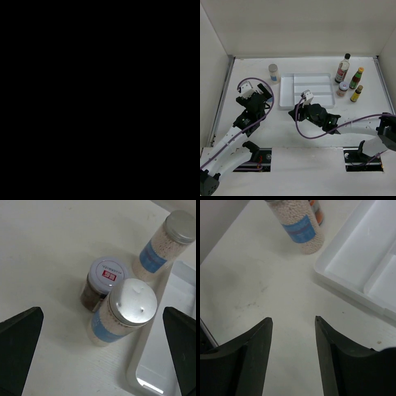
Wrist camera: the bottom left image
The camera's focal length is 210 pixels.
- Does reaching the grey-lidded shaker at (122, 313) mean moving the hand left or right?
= right
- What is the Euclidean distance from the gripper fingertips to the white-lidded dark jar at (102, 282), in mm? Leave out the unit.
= 155
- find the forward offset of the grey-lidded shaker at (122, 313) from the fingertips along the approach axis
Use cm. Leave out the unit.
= 4.2
